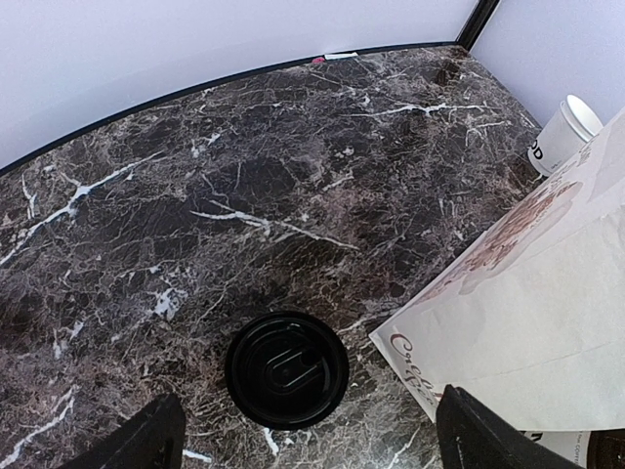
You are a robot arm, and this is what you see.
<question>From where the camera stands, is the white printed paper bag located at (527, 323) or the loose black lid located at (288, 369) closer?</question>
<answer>white printed paper bag</answer>
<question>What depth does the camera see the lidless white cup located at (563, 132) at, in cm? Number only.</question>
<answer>37.7</answer>
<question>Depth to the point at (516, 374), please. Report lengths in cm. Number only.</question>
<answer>15.2</answer>
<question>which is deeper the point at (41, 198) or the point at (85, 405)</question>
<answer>point at (41, 198)</answer>
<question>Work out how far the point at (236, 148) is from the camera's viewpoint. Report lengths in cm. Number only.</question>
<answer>36.3</answer>
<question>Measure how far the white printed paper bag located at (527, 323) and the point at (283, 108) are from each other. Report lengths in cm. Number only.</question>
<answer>36.1</answer>
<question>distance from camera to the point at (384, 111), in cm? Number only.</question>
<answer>43.4</answer>
